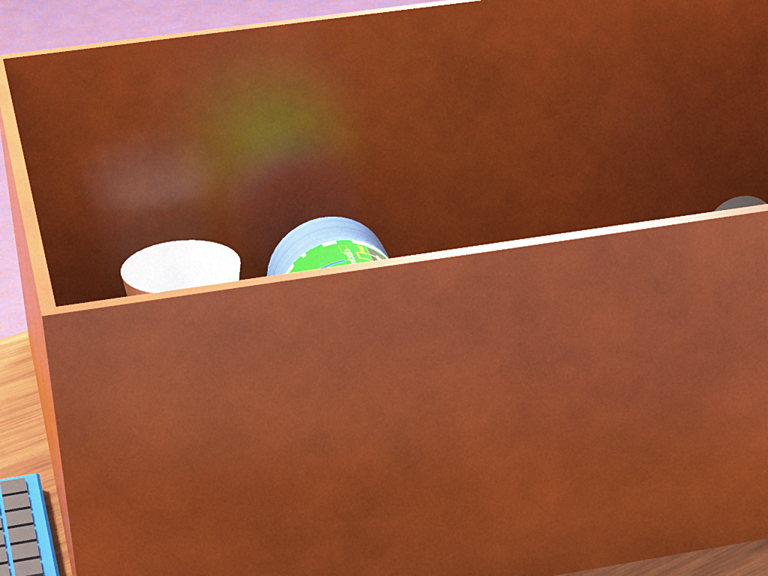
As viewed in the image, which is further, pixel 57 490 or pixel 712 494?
pixel 57 490

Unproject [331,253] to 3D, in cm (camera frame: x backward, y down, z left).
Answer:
(-146.3, -2.4, 3.6)

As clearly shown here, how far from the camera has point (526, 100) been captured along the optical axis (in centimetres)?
156.5

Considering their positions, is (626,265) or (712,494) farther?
(712,494)

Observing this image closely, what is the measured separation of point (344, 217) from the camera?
157.2cm

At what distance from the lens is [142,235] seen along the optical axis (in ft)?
5.057

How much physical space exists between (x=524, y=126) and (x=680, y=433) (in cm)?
39.4

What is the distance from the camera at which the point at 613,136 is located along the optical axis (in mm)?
1594

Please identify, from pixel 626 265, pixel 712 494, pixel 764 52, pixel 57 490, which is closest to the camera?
pixel 626 265

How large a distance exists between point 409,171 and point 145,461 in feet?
1.518

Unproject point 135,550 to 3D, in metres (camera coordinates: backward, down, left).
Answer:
(-1.193, 0.147, 0.139)

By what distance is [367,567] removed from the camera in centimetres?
123.4

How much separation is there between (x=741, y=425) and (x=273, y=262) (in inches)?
15.72

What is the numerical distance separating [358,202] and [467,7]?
0.165m

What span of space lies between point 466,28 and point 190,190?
229 mm

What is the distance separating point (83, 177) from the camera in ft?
4.958

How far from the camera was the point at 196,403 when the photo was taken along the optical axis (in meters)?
1.161

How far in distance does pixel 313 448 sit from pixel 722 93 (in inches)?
21.86

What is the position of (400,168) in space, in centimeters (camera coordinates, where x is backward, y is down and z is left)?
(-156.5, -8.8, -1.2)

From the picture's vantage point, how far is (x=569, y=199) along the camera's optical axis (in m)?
1.609

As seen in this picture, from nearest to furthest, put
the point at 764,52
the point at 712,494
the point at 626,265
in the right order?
the point at 626,265, the point at 712,494, the point at 764,52

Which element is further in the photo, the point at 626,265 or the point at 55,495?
the point at 55,495

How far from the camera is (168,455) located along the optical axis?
1.171 meters
